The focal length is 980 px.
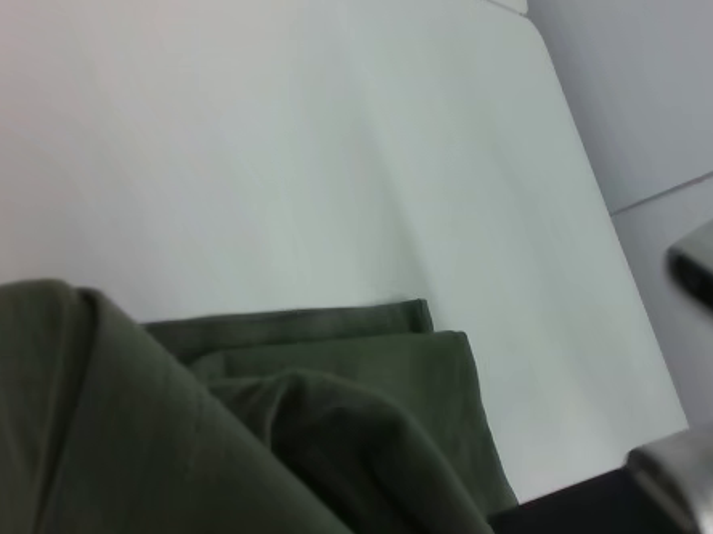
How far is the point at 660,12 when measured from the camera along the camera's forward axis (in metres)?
0.895

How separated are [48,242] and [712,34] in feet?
2.292

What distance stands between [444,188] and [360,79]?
0.304 ft

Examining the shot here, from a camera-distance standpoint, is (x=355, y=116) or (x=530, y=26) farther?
(x=530, y=26)

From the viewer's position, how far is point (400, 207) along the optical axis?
58.1cm

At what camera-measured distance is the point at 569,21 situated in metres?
0.941

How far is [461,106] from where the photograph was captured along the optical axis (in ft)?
2.338

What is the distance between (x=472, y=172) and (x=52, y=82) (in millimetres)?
362

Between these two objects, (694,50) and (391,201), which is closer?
(391,201)

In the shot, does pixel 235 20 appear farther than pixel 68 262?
Yes

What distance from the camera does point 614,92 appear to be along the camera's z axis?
36.36 inches

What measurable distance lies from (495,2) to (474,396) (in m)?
0.438

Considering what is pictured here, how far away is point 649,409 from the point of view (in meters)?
0.804

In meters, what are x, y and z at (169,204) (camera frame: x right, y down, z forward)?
(-0.079, -0.026, 0.414)

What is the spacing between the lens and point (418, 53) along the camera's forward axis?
682 mm

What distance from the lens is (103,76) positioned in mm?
410

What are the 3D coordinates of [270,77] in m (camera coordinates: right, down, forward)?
(-0.045, -0.099, 0.514)

